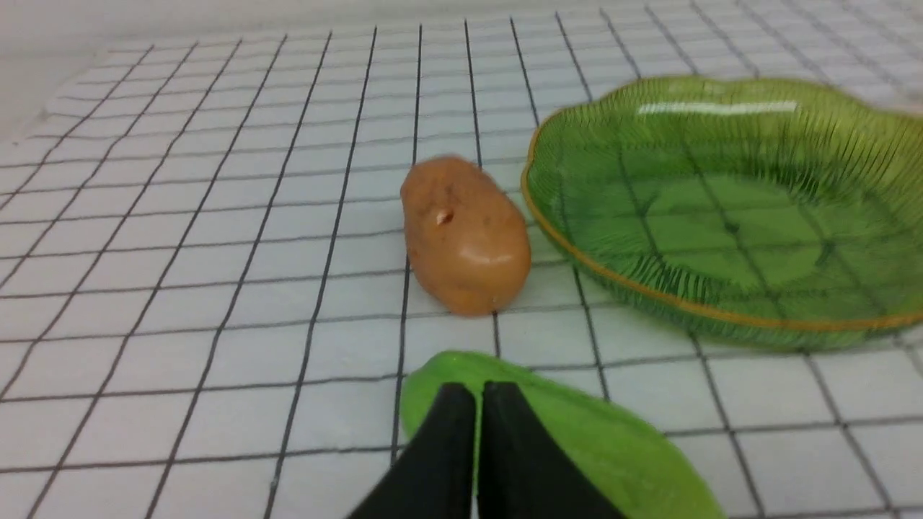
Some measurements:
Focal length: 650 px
Tell me if the potato located at (469, 251) would slide into a 40 millimetres opening without touching the sides.
A. No
B. Yes
A
Estimate the physical length of the potato located at (469, 251) from the picture.
A. 137 millimetres
B. 56 millimetres
C. 87 millimetres
C
